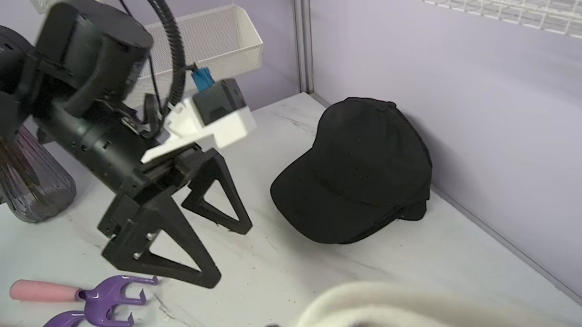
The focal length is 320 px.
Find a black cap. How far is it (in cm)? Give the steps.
Location: (358, 172)
Opposite edges: (271, 197), (425, 144)
Span in the image = sqrt((425 - 271)**2 + (197 - 144)**2) = 163 px
Actual span ~ 23.7 cm
Distance = focal length * actual span / span in the image = 320 * 23.7 / 163 = 46.5 cm
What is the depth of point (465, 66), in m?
0.438
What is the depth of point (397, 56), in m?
0.550
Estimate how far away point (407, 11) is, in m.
0.500
